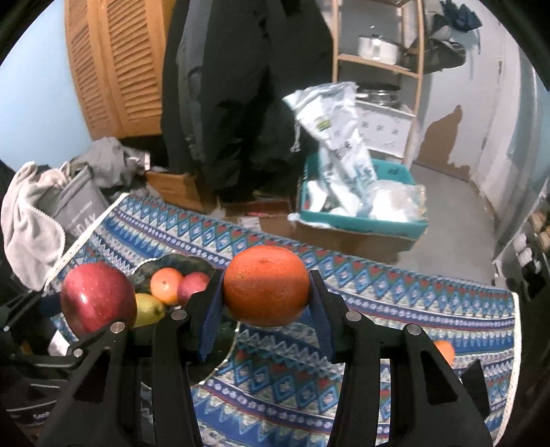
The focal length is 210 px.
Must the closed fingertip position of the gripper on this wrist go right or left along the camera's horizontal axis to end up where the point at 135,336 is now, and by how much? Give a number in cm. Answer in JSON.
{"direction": "left", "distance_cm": 5.2}

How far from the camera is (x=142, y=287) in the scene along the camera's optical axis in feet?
1.13

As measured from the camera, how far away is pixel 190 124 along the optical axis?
543mm

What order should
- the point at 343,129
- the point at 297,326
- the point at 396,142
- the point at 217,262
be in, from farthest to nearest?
the point at 396,142 > the point at 343,129 > the point at 217,262 > the point at 297,326

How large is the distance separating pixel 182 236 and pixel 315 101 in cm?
42.7

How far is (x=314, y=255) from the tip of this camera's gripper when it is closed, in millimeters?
239

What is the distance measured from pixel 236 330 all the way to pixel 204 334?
21.5cm

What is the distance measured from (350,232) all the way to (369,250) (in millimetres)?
101

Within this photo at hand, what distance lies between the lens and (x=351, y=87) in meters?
0.45

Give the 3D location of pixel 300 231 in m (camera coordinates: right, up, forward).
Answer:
(0.090, -0.024, 0.540)

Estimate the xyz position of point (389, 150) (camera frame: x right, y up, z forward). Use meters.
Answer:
(0.420, 0.245, 0.600)

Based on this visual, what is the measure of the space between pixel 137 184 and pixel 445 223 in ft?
5.35

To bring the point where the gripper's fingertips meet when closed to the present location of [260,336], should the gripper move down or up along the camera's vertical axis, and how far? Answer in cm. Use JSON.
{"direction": "down", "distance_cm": 13.4}

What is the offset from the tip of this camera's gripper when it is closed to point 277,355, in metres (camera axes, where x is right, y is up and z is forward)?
(0.014, -0.144, 0.120)

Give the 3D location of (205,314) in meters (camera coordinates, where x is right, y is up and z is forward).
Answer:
(-0.024, -0.037, 0.077)

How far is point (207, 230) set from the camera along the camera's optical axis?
429mm

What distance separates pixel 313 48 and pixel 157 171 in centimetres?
84.8

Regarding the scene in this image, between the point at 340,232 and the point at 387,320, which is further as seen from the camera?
the point at 340,232

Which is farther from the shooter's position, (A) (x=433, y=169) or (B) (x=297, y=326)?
(A) (x=433, y=169)

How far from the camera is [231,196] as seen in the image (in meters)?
0.87

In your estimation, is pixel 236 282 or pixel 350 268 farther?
pixel 350 268

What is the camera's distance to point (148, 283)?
1.153 ft

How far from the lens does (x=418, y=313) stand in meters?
0.28

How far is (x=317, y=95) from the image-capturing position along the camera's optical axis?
419 mm

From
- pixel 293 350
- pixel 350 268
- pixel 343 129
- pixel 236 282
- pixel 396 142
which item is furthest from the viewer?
pixel 396 142

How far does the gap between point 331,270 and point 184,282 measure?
23.6 centimetres

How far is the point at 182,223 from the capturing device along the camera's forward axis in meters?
0.45
